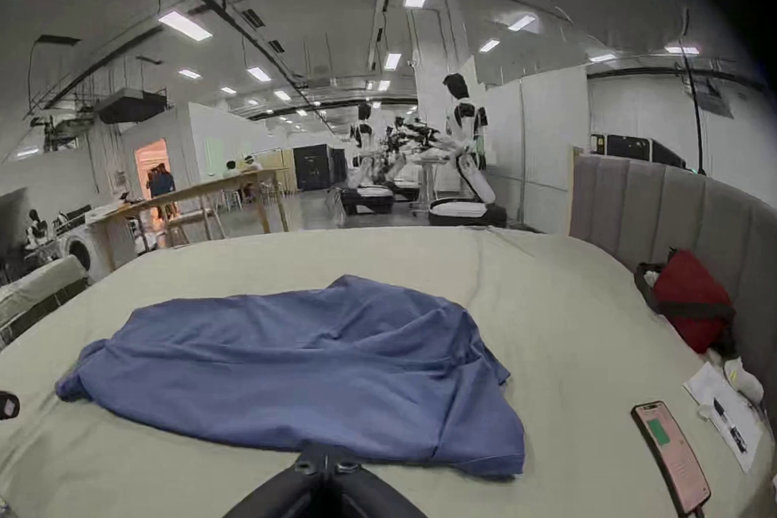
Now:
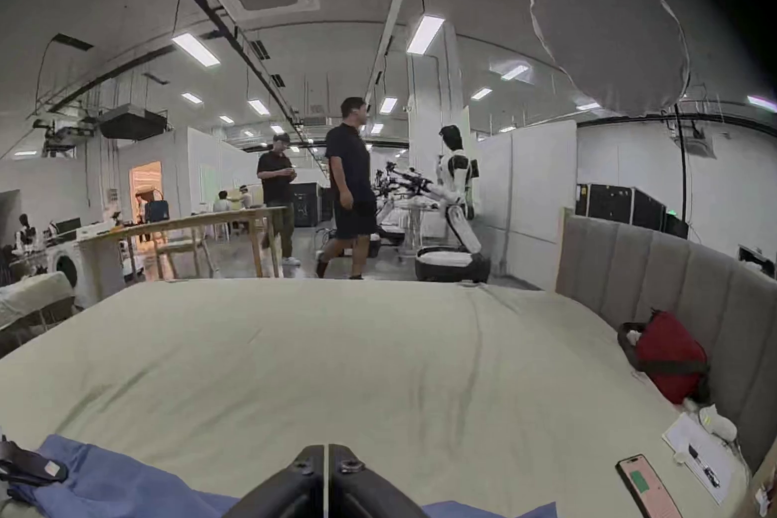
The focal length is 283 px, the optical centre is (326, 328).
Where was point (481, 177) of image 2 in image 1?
[491, 126]
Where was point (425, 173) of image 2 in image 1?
[432, 123]
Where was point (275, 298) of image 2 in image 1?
[272, 251]
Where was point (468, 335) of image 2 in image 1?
[468, 271]
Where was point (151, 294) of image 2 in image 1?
[155, 261]
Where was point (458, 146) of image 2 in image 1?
[464, 94]
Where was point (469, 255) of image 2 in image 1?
[483, 205]
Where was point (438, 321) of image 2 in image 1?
[437, 260]
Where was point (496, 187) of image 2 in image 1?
[509, 137]
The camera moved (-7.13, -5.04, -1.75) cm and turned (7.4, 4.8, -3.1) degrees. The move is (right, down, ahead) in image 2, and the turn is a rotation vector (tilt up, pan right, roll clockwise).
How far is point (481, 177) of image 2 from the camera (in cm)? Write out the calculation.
Same point in image 1: (491, 126)
Lens distortion: too large to triangulate
Depth ≈ 309.2 cm
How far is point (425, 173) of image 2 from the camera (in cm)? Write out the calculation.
Same point in image 1: (432, 123)
Lens distortion: too large to triangulate
Depth ≈ 495.2 cm
